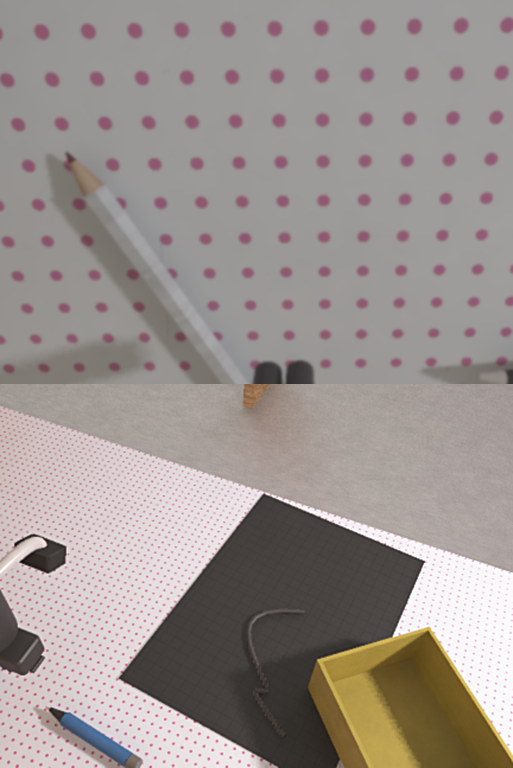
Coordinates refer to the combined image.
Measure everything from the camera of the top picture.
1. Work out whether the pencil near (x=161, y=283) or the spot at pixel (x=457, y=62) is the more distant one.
the pencil near (x=161, y=283)
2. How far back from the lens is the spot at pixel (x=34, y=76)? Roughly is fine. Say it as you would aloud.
five inches
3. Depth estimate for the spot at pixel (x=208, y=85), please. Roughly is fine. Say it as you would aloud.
five inches
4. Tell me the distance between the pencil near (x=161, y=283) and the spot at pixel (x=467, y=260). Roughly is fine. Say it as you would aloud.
three inches
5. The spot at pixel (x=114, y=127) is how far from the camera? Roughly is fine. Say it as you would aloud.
five inches
